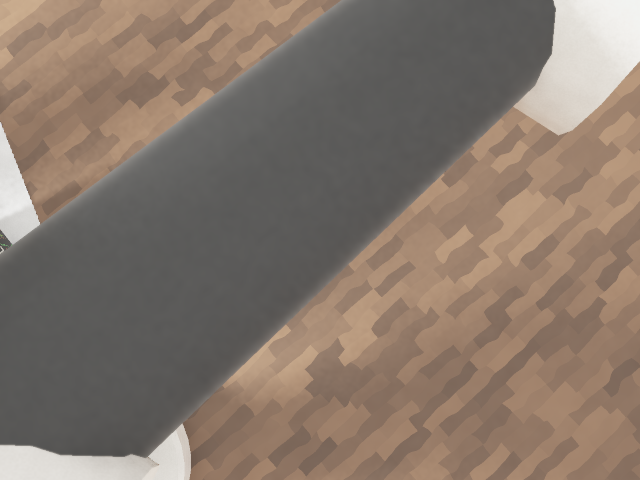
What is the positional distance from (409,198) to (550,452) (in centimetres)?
37.0

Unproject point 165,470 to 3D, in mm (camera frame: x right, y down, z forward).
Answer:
(-118, 177, 477)

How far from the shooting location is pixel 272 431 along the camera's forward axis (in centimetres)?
51.8

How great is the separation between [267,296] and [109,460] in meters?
0.07

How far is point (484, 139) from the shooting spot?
1.812 feet

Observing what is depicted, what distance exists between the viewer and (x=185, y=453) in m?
0.49

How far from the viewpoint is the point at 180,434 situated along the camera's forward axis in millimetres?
493

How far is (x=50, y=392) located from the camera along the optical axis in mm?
172

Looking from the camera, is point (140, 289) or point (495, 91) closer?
point (140, 289)

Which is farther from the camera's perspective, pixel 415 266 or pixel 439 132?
pixel 415 266

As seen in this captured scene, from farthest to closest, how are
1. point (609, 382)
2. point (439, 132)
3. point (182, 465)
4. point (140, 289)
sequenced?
point (609, 382) → point (182, 465) → point (439, 132) → point (140, 289)

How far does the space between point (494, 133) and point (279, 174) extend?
396 mm

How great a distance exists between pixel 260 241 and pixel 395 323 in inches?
13.73

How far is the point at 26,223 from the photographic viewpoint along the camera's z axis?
0.54 m

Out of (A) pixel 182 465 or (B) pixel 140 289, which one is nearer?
(B) pixel 140 289

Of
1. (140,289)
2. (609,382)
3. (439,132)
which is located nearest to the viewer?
(140,289)

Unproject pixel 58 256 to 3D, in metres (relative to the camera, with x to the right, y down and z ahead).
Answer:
(-0.078, 0.005, 0.187)

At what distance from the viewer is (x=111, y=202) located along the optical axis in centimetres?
19.7

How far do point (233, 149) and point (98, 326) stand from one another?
69 mm

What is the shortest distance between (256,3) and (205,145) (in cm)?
40.4

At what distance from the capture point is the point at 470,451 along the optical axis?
51.8 centimetres

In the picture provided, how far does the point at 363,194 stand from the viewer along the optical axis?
21.9 cm

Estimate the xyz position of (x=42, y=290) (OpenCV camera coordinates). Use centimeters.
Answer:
(-8.0, 1.5, 18.0)
